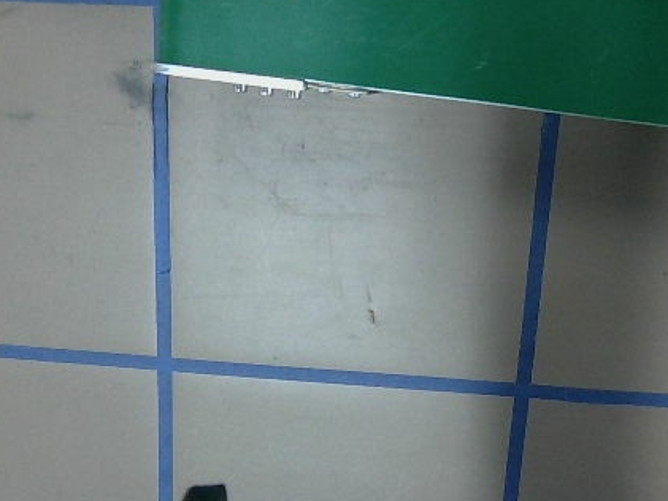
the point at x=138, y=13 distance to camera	454mm.
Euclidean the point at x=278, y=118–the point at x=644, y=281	253mm.
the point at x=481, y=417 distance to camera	490mm.
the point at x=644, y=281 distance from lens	453mm.
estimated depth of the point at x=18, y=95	477mm.
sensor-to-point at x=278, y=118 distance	458mm.
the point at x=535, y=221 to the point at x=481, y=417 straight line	139mm.
